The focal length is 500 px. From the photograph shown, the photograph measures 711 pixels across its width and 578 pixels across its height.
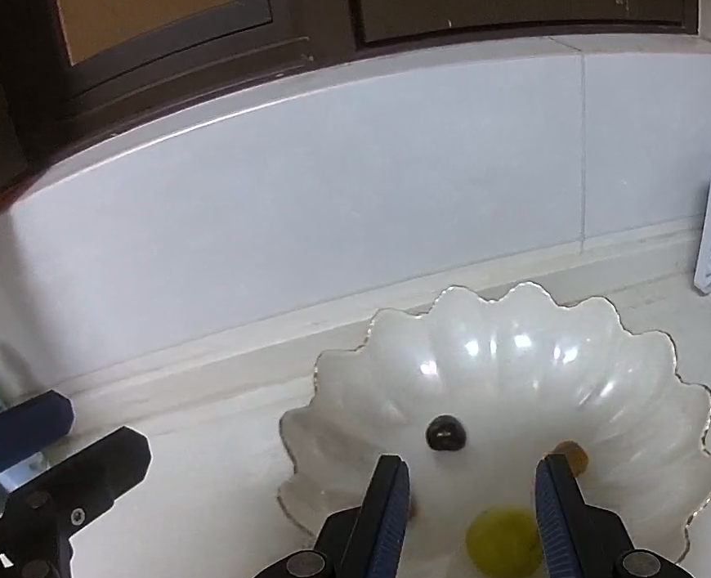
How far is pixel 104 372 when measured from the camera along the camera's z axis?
0.47 m

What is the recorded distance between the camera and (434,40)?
40.4 cm

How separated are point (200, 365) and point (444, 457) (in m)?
0.25

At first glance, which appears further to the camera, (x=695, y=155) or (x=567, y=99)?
(x=695, y=155)

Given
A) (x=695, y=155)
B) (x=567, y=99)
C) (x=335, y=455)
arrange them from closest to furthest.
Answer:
(x=335, y=455), (x=567, y=99), (x=695, y=155)

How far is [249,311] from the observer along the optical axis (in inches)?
17.94

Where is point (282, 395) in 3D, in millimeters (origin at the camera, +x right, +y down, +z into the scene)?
(-71, 97, 464)

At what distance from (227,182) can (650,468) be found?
376 mm

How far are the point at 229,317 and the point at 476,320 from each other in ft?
0.73

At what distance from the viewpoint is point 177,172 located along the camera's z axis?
38.0 cm

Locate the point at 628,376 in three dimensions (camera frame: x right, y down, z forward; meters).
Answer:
(0.198, 0.063, 0.326)

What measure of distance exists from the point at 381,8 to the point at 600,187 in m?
0.26

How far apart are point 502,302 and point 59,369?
44.6 cm

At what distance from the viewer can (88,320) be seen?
0.44 metres

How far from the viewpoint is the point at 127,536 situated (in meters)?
0.36

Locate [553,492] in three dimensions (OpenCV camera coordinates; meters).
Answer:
(0.040, 0.043, 0.093)

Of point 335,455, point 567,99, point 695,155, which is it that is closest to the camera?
point 335,455

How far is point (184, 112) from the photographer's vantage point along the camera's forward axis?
0.40m

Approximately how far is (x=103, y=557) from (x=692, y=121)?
67.1cm

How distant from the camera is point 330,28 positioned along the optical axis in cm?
39.4

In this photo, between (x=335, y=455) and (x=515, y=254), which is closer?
(x=335, y=455)

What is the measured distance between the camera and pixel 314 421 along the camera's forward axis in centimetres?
35.0

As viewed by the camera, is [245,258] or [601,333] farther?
[245,258]
